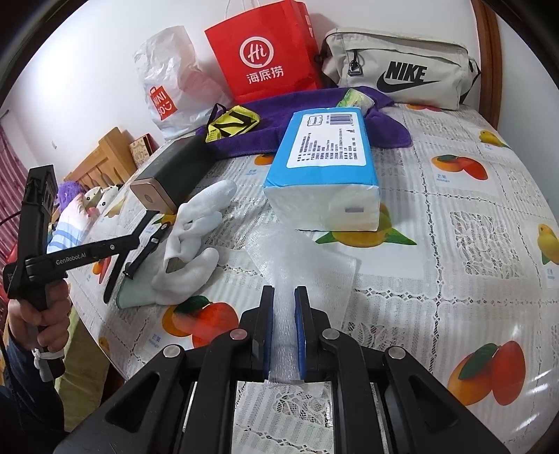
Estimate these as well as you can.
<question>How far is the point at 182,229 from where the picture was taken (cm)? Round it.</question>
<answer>19 centimetres.</answer>
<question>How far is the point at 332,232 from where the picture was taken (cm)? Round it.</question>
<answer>19 centimetres.</answer>
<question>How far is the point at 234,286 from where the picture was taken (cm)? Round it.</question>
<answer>18 centimetres.</answer>
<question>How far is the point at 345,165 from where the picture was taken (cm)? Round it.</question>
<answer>15 centimetres.</answer>
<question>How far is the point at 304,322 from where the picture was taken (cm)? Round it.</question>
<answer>8 centimetres.</answer>
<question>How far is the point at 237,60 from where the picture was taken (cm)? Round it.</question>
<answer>38 centimetres.</answer>
